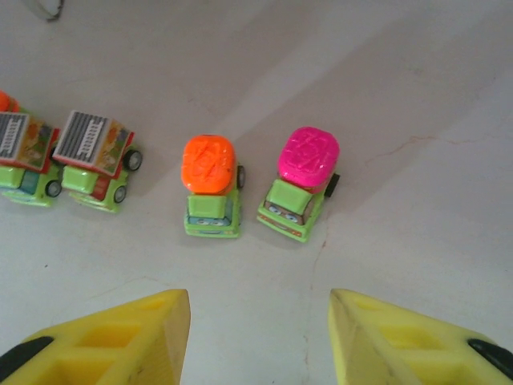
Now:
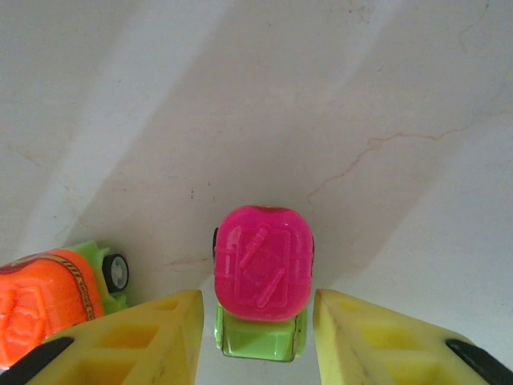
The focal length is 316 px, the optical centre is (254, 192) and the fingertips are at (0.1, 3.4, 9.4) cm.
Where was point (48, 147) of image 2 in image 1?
[222, 107]
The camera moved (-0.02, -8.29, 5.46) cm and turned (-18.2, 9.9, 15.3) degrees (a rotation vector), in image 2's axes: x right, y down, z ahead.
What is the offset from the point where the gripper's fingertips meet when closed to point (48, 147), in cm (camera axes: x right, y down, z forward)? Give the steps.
Same point in image 1: (222, 107)
Lens distortion: small
Without the rotation = (222, 107) rotated by (18.2, -9.9, -15.3) degrees = (115, 2)
Disparity in y = 2 − 147 = -145 px
Pixels from centre = 2 − 192 = -190 px
Depth = (focal length × move down − pixels from centre × move ahead) ÷ disparity = (316 × (-8.29) − (-190) × 5.46) ÷ (-145) = (-2619.64 − (-1037.4)) ÷ (-145) = -1582.24 ÷ (-145) = 10.9 cm
Right of the camera = (x − centre x) × depth ÷ focal length = (48 − 254) × 10.9 ÷ 316 = -7.1 cm
Down from the camera = (y − centre y) × depth ÷ focal length = (147 − 192) × 10.9 ÷ 316 = -1.6 cm
Offset = (right, down, depth) − fingertips = (-7.1, -1.6, 10.9) − (0.1, 3.4, 9.4) = (-7.2, -5.0, 1.5) cm
Between the fingers? no
